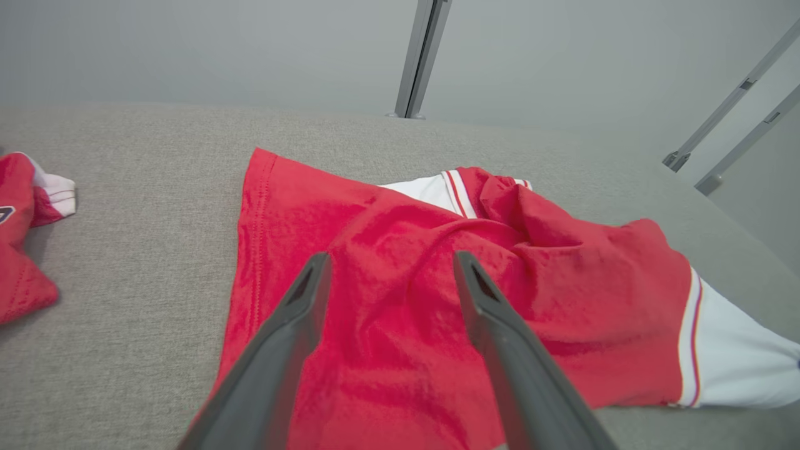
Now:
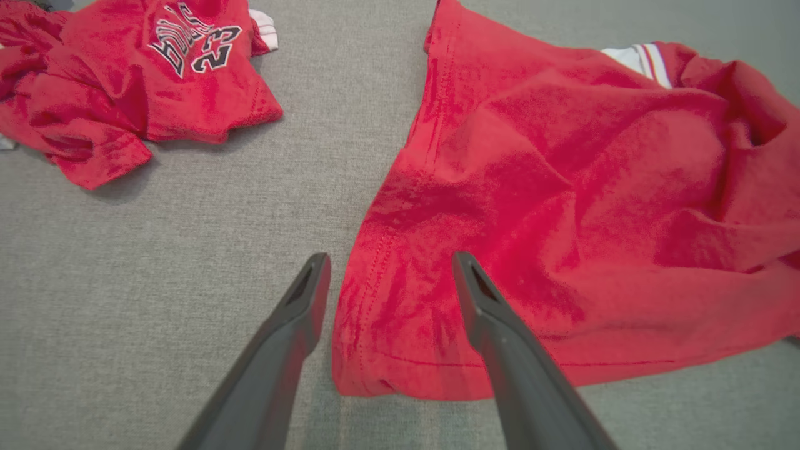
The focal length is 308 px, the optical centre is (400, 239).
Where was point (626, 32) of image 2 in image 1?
[441, 157]
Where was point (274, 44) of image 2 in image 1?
[69, 209]
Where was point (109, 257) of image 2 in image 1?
out of view
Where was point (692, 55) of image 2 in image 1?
[487, 176]
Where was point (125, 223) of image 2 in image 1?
out of view
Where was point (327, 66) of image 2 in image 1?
[127, 229]
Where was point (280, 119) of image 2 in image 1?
[55, 302]
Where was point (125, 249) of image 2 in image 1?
out of view
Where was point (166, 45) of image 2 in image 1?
out of view
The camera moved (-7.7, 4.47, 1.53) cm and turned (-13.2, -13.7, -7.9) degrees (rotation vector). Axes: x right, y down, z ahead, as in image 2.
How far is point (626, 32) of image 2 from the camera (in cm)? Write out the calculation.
In image 1: (441, 157)
Lens distortion: too large to triangulate
Depth ~ 29.1 cm
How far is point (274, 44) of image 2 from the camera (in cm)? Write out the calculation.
In image 1: (69, 209)
Lens distortion: too large to triangulate
Depth ~ 22.0 cm
